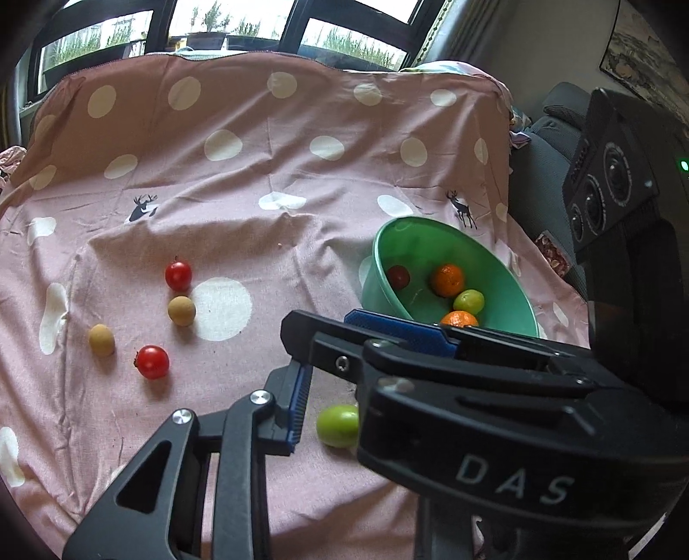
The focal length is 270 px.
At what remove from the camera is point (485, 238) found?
0.52m

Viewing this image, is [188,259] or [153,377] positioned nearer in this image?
[153,377]

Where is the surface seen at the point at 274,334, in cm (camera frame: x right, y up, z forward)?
(-6.3, -4.7, 22.6)

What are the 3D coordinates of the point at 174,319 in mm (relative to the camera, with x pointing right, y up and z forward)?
(-147, -32, 191)

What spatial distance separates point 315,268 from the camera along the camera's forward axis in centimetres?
25.8

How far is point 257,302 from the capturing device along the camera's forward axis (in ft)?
0.80

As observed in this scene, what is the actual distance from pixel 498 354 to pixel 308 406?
0.494 feet

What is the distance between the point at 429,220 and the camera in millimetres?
299

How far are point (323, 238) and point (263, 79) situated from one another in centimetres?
39.7

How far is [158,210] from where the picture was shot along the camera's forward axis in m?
0.23

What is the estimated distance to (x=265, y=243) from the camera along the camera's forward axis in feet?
0.91

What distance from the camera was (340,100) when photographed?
47.8 centimetres

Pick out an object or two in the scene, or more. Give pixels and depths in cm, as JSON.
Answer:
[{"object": "small round green fruit", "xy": [338, 427], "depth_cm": 15.1}]

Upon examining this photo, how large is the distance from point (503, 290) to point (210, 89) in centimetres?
59.4

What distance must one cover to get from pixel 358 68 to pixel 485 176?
40.03 inches

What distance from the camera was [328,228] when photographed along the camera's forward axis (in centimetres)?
30.3

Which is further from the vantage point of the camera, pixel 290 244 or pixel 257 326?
pixel 290 244

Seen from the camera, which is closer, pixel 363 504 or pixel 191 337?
pixel 363 504
